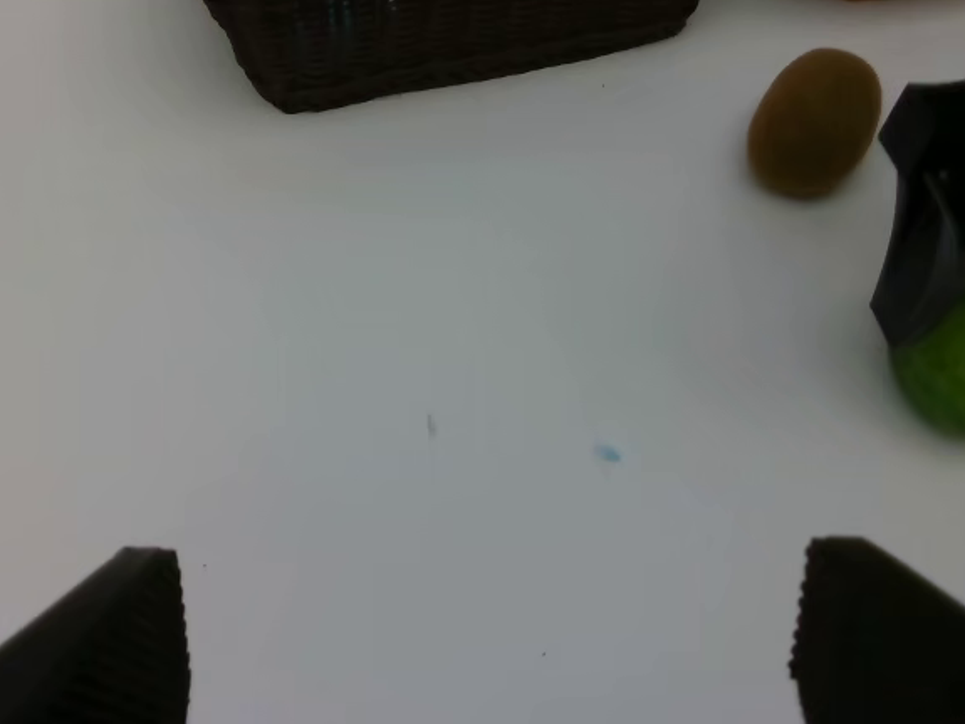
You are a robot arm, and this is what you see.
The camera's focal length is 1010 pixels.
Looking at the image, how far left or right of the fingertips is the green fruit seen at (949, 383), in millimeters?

Right 179 millimeters

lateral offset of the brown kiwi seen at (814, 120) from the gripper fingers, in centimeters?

Right 15.9 centimeters

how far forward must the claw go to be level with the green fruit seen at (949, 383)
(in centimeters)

Around 24.0 centimeters

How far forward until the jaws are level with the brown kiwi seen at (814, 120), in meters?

Around 0.361 meters

